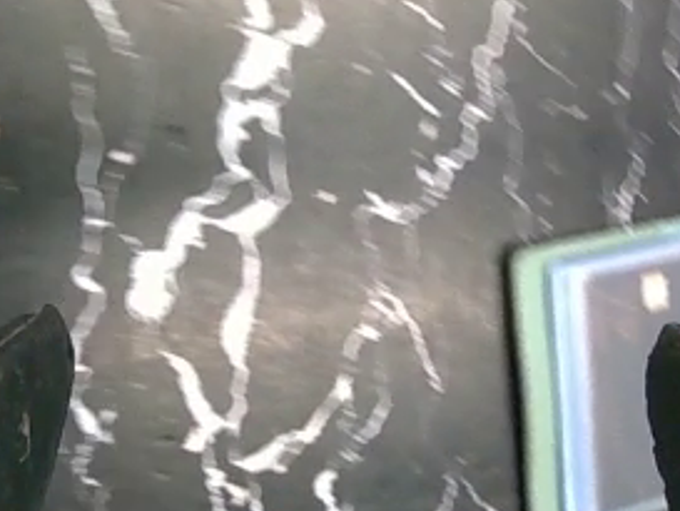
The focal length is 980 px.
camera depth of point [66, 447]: 11.2 inches.
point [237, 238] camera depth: 11.3 inches.
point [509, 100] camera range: 12.0 inches.
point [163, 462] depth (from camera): 11.6 inches.
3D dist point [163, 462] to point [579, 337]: 5.4 inches.
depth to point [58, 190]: 10.6 inches.
